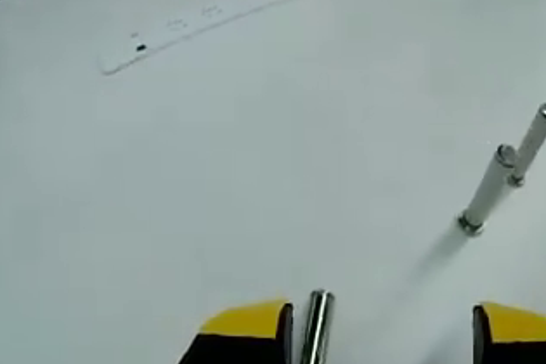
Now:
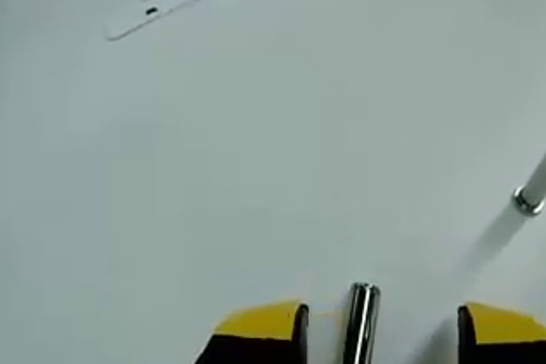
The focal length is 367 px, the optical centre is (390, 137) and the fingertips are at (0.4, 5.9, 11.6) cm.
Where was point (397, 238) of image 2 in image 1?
[354, 253]
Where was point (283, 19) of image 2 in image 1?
[262, 60]
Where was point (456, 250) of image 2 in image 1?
[408, 264]
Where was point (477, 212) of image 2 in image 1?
[427, 230]
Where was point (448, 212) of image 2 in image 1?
[399, 231]
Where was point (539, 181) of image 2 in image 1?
[481, 204]
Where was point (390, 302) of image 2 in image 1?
[344, 308]
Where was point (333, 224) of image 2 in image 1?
[300, 240]
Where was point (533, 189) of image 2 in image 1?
[474, 212]
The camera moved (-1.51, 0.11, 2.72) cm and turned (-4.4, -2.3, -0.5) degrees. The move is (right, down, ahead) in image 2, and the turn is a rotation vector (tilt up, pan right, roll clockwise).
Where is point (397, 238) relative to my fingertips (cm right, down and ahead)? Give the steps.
Same point in image 1: (354, 253)
Lens distortion: too large to triangulate
Estimated depth ≈ 15.6 cm
Right of the camera = (x − centre x) × depth / focal length = (397 − 390) × 15.6 / 367 = 0.3 cm
Down from the camera = (y − centre y) × depth / focal length = (238 − 137) × 15.6 / 367 = 4.3 cm
Offset = (right, down, depth) − fingertips = (0.3, 4.3, 15.6) − (0.4, 5.9, 11.6) = (-0.1, -1.6, 4.0) cm
Would closing now pinch that exact spot? no
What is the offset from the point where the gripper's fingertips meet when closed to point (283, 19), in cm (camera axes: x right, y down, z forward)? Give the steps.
Same point in image 1: (262, 60)
Lens distortion: too large to triangulate
Estimated depth ≈ 26.1 cm
Right of the camera ≈ -8.2 cm
Down from the camera ≈ -8.9 cm
Offset = (right, down, depth) − fingertips = (-8.2, -8.9, 26.1) − (0.4, 5.9, 11.6) = (-8.6, -14.8, 14.5) cm
Would closing now pinch that exact spot? no
